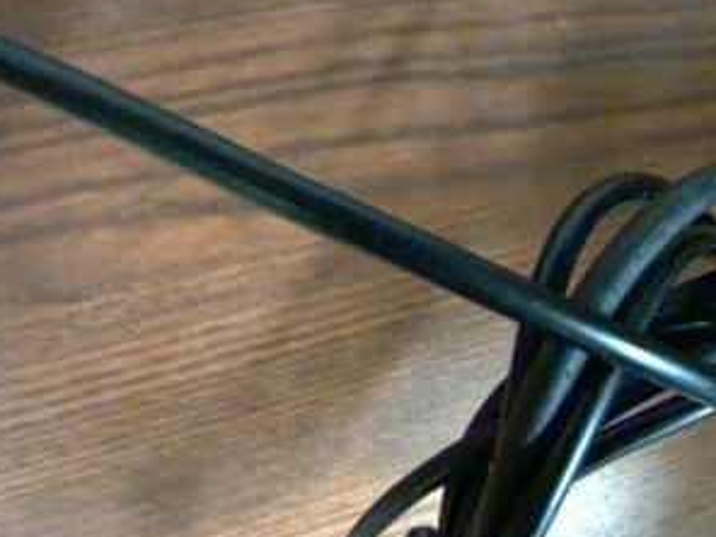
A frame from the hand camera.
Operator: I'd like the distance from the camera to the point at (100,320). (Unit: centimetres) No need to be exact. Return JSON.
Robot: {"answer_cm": 16}
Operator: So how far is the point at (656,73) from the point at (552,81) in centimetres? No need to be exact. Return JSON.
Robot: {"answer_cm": 3}
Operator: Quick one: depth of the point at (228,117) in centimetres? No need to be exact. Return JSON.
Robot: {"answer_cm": 16}
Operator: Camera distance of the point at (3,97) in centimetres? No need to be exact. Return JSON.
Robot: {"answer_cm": 15}
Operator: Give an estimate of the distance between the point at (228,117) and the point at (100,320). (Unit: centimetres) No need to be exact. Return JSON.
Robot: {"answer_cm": 5}
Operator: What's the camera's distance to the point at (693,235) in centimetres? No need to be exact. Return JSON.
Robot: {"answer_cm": 9}
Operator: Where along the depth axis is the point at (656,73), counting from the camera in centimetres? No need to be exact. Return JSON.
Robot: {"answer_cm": 18}
